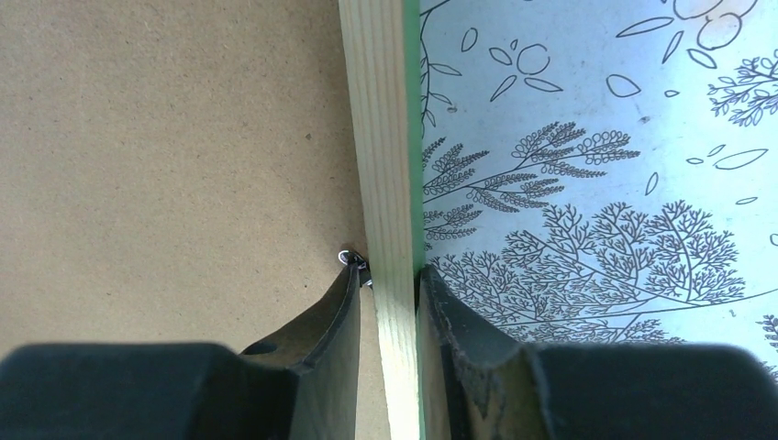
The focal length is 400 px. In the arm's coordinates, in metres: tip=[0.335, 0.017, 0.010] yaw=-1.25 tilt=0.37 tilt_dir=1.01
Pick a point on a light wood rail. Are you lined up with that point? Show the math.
Light wood rail: at (381, 137)
Spot straight below the gripper: (390, 273)
Gap right in the picture ~ -0.001 m
Gap up in the picture ~ 0.054 m
Picture right, in the arm's axes = (cos(yaw), sin(yaw)) = (cos(-1.25), sin(-1.25)) = (0.315, -0.949)
Picture up, in the arm's axes = (-sin(yaw), cos(yaw)) = (0.949, 0.315)
Move = gap right * picture right + gap up * picture up = -0.001 * (0.315, -0.949) + 0.054 * (0.949, 0.315) = (0.051, 0.018) m
Goal = tip + move = (0.335, 0.017) + (0.051, 0.018) = (0.386, 0.035) m
Length of the move = sqrt(0.051**2 + 0.018**2) = 0.054 m
Lined up (within 0.02 m)? 0.054 >= 0.02, so no
